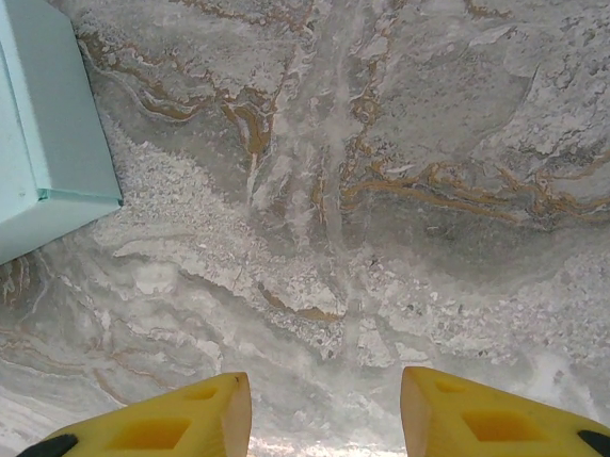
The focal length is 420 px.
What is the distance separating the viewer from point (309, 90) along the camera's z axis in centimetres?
17.5

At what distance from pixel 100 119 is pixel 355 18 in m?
0.135

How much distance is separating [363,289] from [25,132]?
15.2 cm

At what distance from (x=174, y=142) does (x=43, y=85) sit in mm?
58

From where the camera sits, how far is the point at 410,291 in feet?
0.528

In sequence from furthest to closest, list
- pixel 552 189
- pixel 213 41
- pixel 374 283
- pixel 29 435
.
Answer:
pixel 29 435 → pixel 213 41 → pixel 374 283 → pixel 552 189

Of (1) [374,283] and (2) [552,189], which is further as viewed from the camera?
(1) [374,283]

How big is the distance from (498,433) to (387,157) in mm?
113

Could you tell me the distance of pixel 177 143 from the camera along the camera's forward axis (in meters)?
0.198

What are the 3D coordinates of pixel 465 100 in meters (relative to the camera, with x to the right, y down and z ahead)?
(0.060, -0.048, 0.154)

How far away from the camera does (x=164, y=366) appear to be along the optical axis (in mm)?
200

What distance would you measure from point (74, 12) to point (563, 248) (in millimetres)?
254

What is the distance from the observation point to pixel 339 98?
17.1 cm

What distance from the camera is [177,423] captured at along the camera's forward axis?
7.1 cm

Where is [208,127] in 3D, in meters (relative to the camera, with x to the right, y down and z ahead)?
(-0.044, -0.046, 0.192)

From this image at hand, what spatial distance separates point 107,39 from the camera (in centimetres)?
21.2

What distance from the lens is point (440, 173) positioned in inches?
6.19

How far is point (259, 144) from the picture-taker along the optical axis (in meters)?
0.183

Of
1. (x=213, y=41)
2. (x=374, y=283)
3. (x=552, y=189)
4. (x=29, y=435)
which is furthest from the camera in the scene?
(x=29, y=435)

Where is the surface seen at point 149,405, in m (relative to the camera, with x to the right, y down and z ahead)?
(-0.028, 0.032, 0.075)

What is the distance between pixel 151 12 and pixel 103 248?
118mm

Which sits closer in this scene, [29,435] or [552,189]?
[552,189]

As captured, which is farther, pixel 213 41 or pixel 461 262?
pixel 213 41
